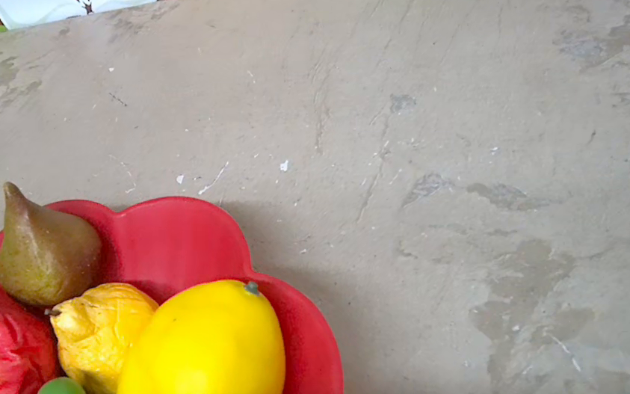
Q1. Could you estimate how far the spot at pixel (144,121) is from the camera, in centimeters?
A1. 38.5 centimeters

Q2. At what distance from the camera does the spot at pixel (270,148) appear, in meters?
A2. 0.345 meters

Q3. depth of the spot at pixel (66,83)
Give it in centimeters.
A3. 43.8 centimeters

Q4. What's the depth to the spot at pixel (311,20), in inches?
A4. 17.1 inches

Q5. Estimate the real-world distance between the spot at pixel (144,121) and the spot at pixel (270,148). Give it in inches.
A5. 4.4 inches

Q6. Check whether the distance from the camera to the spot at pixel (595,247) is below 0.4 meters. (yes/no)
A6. yes

